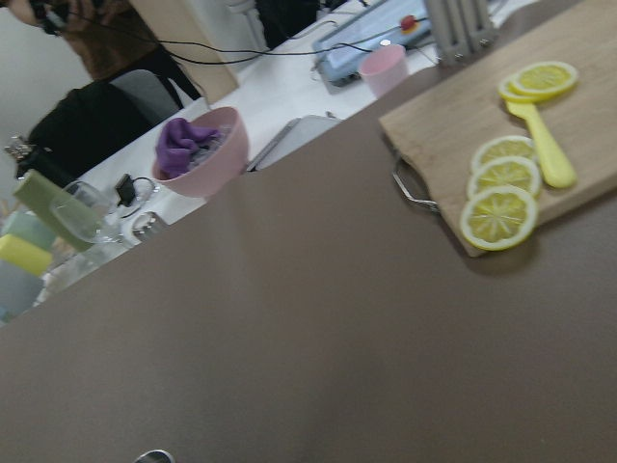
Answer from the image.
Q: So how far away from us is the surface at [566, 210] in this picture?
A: Estimated at 35.2 centimetres.
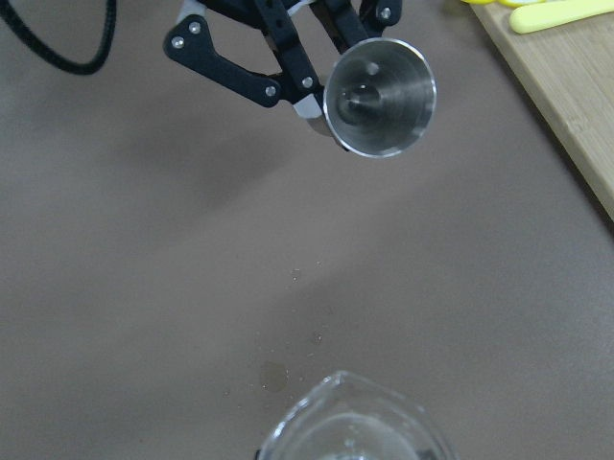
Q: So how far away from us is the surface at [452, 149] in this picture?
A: Estimated at 36.9 centimetres.
